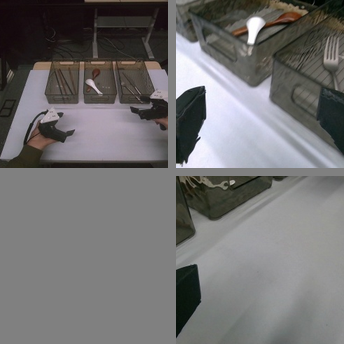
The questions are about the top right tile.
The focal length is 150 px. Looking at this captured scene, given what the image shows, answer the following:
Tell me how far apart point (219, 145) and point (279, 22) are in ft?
0.96

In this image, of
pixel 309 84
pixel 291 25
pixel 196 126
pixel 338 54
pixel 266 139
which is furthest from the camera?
pixel 338 54

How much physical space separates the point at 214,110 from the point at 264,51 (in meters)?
0.10

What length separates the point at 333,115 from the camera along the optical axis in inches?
3.36

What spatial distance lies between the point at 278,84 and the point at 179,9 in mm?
225

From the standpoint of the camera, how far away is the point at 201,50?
29.1 cm

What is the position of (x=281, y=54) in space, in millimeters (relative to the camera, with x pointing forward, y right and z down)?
(175, 24, -33)

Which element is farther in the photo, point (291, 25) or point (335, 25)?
point (335, 25)

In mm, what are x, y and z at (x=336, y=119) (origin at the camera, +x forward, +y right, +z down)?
(83, 39, 18)

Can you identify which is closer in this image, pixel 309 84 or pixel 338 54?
pixel 309 84

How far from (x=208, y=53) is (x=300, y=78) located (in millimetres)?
186

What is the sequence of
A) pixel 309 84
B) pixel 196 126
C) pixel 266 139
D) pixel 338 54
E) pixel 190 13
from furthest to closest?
pixel 338 54, pixel 190 13, pixel 266 139, pixel 309 84, pixel 196 126

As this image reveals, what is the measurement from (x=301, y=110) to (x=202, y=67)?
0.18m

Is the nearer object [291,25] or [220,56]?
[291,25]

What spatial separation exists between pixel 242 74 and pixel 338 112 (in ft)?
0.53

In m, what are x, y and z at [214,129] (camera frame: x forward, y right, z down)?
(0.185, -0.056, 0.057)

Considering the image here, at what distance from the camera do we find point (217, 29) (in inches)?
8.06

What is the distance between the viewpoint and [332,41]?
0.30 m

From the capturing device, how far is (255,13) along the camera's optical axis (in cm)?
39.1

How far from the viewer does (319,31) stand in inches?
9.47

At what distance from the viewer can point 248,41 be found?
30.0 centimetres

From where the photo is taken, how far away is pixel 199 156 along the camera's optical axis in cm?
16.4

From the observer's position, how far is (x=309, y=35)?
0.715ft
